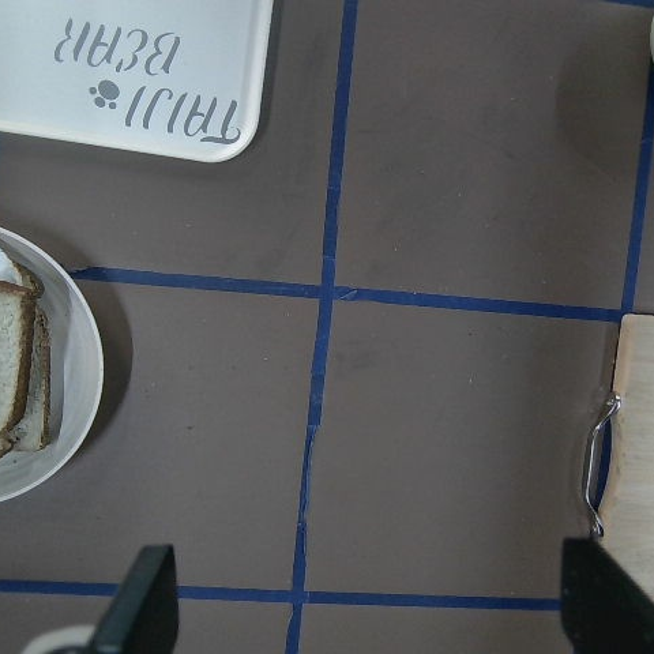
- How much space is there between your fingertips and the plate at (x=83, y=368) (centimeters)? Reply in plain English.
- approx 34.0 centimeters
